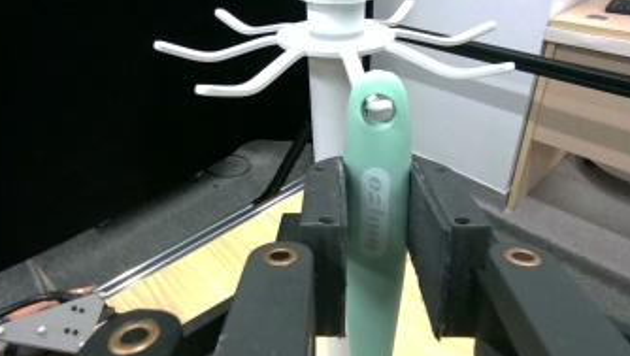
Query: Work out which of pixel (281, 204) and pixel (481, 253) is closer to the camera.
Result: Pixel (481, 253).
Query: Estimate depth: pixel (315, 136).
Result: 6.1 inches.
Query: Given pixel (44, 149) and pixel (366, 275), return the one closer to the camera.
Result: Pixel (366, 275).
